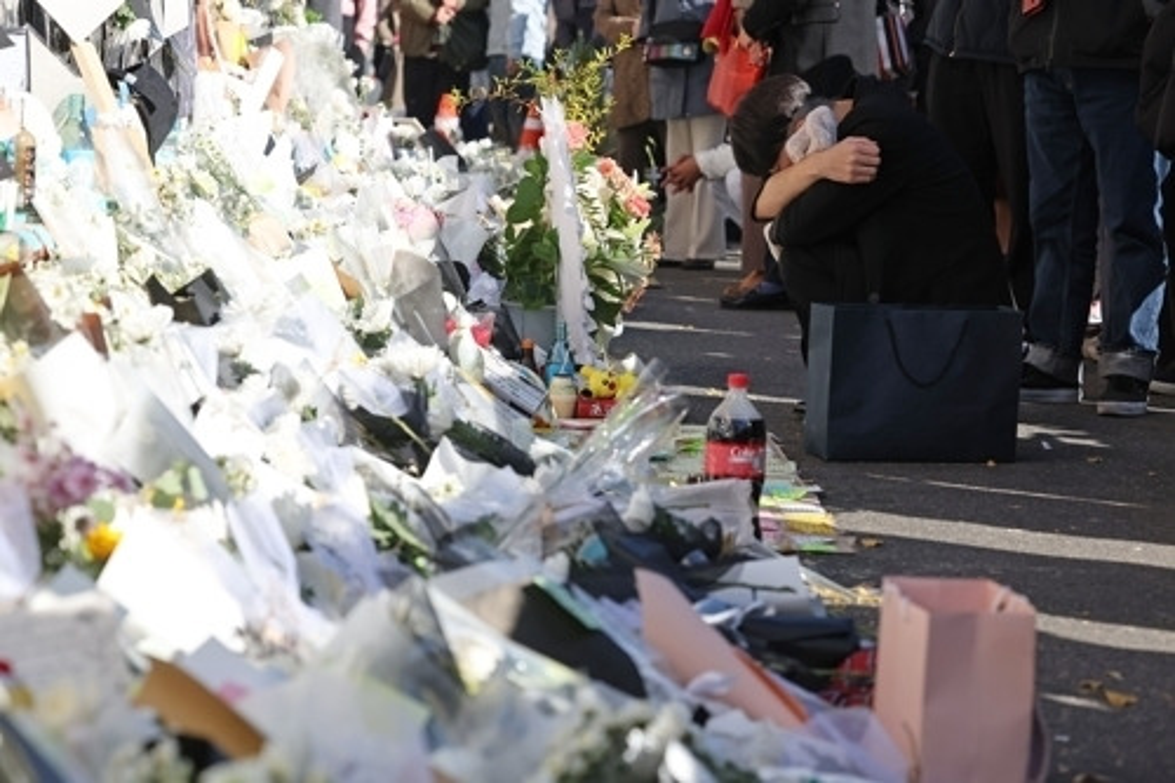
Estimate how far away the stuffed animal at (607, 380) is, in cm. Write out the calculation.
Opposite edges: (579, 376), (637, 380)
Actual size ≈ 15.9 cm
Size in the image = √((637 − 579)² + (380 − 376)²) = 58 px
Focal length ≈ 3720 px
Distance from the camera = focal length × actual size / size in the image = 3720 × 15.9 / 58 = 1019.8 cm
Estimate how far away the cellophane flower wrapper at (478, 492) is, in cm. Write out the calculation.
Opposite edges: (425, 470), (518, 515)
Actual size ≈ 19.8 cm
Size in the image = √((518 − 425)² + (515 − 470)²) = 103 px
Distance from the camera = focal length × actual size / size in the image = 3720 × 19.8 / 103 = 715.1 cm
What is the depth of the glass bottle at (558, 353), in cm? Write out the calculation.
Opposite edges: (557, 319), (561, 377)
Actual size ≈ 16.9 cm
Size in the image = √((561 − 557)² + (377 − 319)²) = 58 px
Distance from the camera = focal length × actual size / size in the image = 3720 × 16.9 / 58 = 1083.9 cm
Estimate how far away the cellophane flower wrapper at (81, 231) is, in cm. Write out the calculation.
Opposite edges: (55, 174), (107, 277)
Actual size ≈ 25.8 cm
Size in the image = √((107 − 55)² + (277 − 174)²) = 115 px
Distance from the camera = focal length × actual size / size in the image = 3720 × 25.8 / 115 = 834.6 cm
